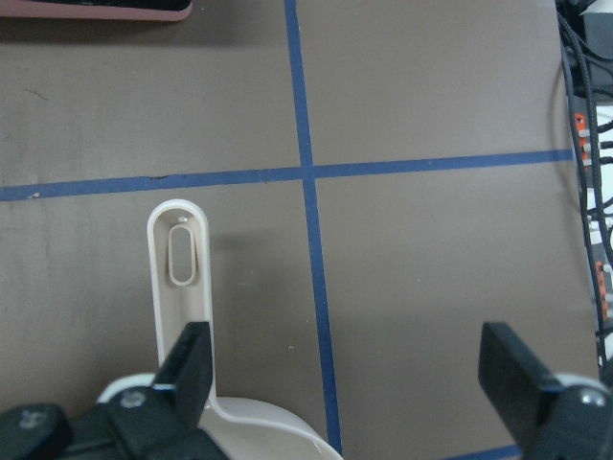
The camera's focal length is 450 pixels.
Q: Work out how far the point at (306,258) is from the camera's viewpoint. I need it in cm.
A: Roughly 35.5 centimetres.
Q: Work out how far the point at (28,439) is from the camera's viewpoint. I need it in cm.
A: Roughly 8.7 centimetres.
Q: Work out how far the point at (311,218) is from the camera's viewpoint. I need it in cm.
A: Roughly 35.7 centimetres.
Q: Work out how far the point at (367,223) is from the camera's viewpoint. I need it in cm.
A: Roughly 36.5 centimetres.
